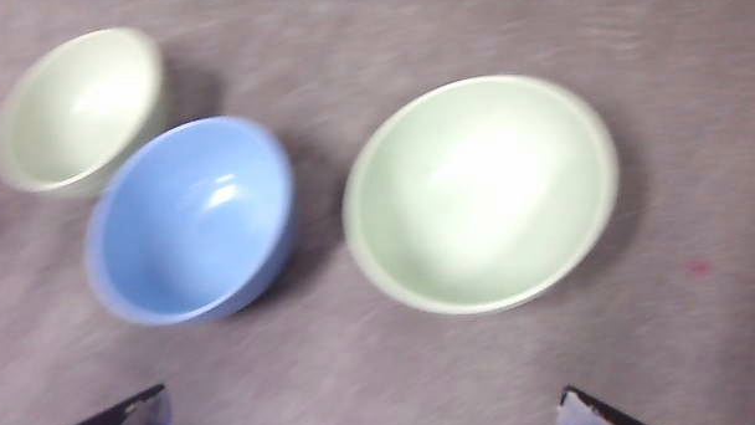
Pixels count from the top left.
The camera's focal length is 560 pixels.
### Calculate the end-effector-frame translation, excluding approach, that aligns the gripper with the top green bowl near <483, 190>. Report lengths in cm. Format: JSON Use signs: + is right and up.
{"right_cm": 7.3, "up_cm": 0.5}

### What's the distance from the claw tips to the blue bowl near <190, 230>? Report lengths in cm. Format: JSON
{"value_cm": 30.7}

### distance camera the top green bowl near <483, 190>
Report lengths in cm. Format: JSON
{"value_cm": 34.7}

